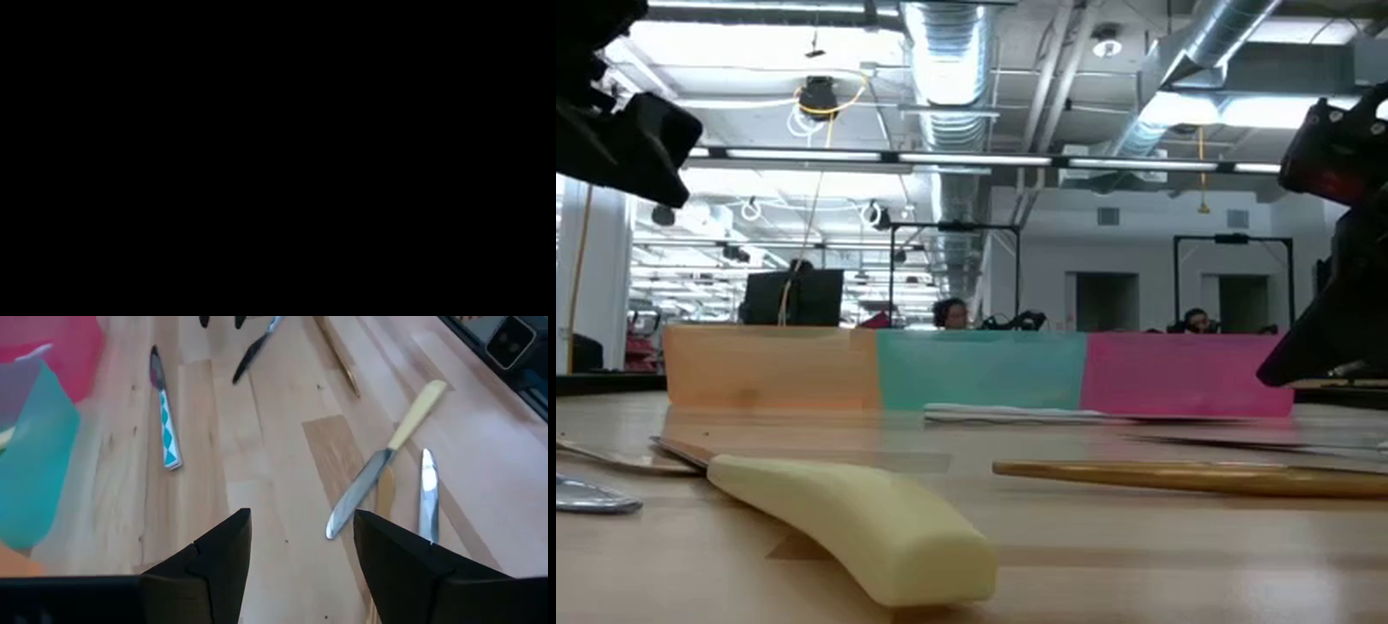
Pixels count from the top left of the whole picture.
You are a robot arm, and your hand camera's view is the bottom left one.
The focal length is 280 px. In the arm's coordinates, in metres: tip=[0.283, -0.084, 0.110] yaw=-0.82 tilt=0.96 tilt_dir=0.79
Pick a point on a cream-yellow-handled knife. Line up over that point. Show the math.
Cream-yellow-handled knife: at (381, 461)
Where the gripper would land: (300, 586)
Offset right in the image ≈ 0.078 m
Offset up in the image ≈ 0.105 m
Image right, in the arm's axes = (cos(yaw), sin(yaw)) = (cos(-0.82), sin(-0.82)) = (0.682, -0.731)
Image up, in the arm's axes = (-sin(yaw), cos(yaw)) = (0.731, 0.682)
Move = offset right × image right + offset up × image up = 0.078 × (0.682, -0.731) + 0.105 × (0.731, 0.682) = (0.130, 0.015) m
New position = tip + move = (0.283, -0.084) + (0.130, 0.015) = (0.413, -0.069) m
Distance to move = √(0.130² + 0.015²) = 0.131 m
Lined up to begin with (within 0.02 m)? 0.131 ≥ 0.02, so no
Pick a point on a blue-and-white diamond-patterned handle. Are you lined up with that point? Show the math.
Blue-and-white diamond-patterned handle: at (165, 422)
Where the gripper would land: (300, 586)
Offset right in the image ≈ -0.137 m
Offset up in the image ≈ 0.166 m
Image right, in the arm's axes = (cos(yaw), sin(yaw)) = (cos(-0.82), sin(-0.82)) = (0.682, -0.731)
Image up, in the arm's axes = (-sin(yaw), cos(yaw)) = (0.731, 0.682)
Move = offset right × image right + offset up × image up = -0.137 × (0.682, -0.731) + 0.166 × (0.731, 0.682) = (0.028, 0.213) m
New position = tip + move = (0.283, -0.084) + (0.028, 0.213) = (0.311, 0.129) m
Distance to move = √(0.028² + 0.213²) = 0.215 m
Lined up (within 0.02 m)? 0.215 ≥ 0.02, so no
